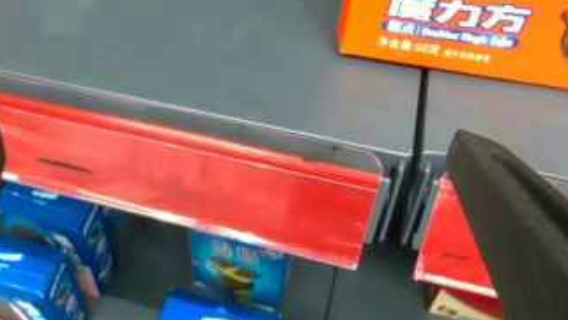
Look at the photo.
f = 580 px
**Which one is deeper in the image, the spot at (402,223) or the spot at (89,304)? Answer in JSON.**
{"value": "spot at (89,304)"}

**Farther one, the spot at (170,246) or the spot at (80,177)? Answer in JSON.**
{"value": "spot at (170,246)"}

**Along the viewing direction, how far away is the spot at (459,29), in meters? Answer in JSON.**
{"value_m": 0.236}

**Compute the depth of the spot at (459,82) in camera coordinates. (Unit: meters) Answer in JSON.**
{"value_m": 0.251}

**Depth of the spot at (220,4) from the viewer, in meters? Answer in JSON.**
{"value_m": 0.280}

